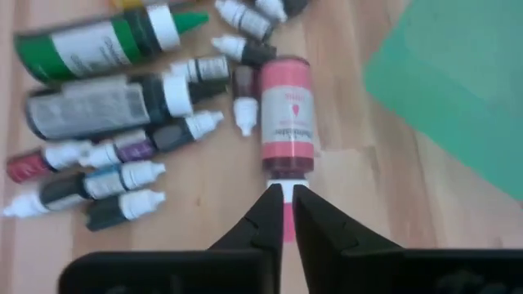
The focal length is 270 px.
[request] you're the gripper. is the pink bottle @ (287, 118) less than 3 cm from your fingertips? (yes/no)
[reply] No.
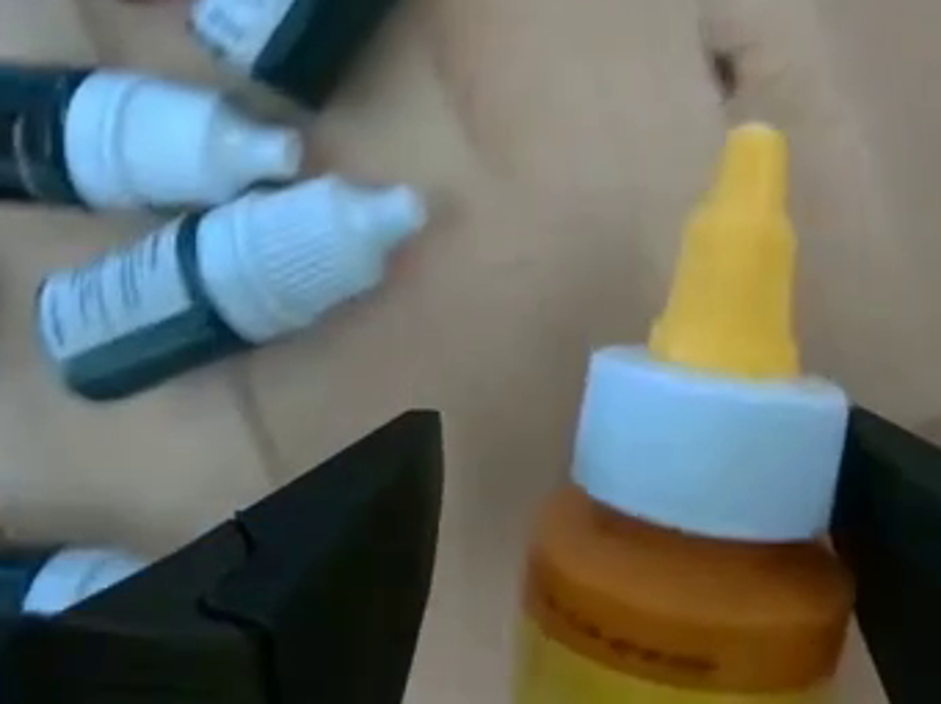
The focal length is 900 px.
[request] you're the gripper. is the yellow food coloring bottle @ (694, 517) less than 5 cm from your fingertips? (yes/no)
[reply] Yes.
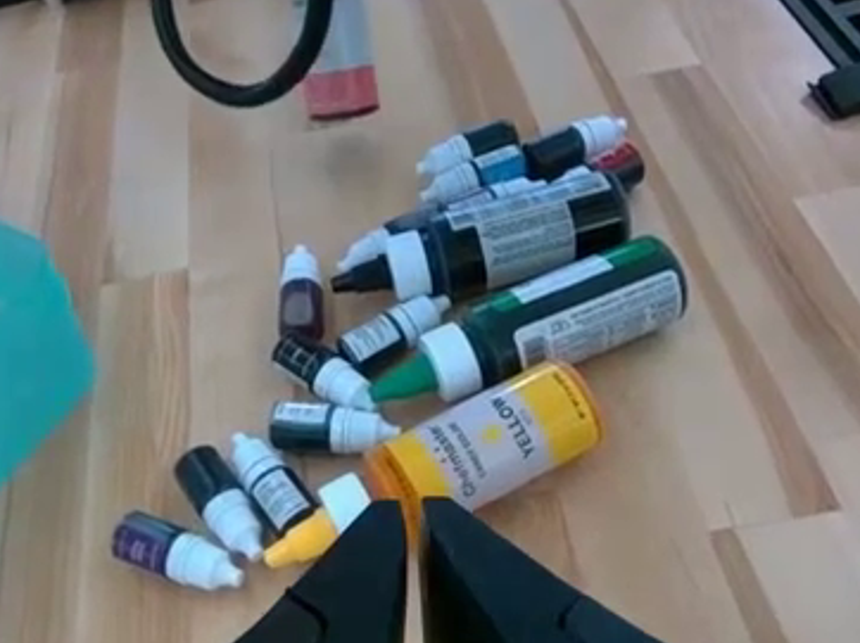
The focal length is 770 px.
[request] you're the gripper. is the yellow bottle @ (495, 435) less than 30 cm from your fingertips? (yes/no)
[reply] Yes.
